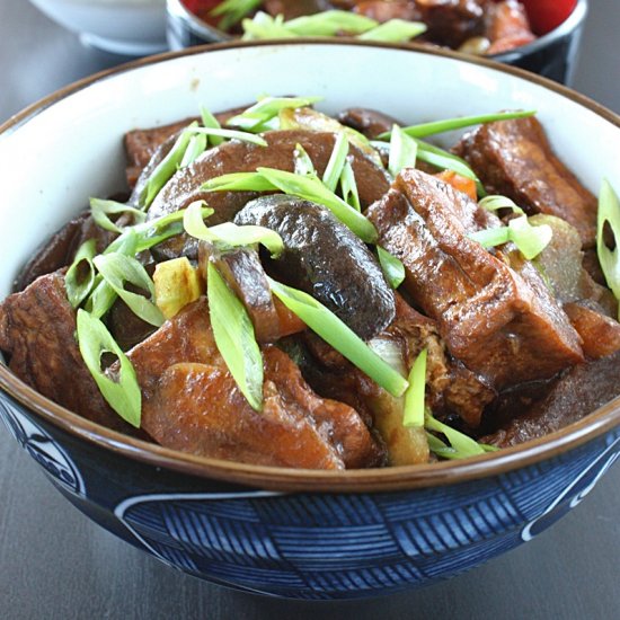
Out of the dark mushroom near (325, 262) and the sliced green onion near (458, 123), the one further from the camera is the sliced green onion.
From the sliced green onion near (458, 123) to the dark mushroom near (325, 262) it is 9.3 centimeters.
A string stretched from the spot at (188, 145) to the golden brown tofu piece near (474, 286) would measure 9.1 centimeters.
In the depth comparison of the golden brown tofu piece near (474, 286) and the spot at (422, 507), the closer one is the spot at (422, 507).
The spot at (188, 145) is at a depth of 35.4 centimeters.
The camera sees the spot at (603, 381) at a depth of 30.7 centimeters.
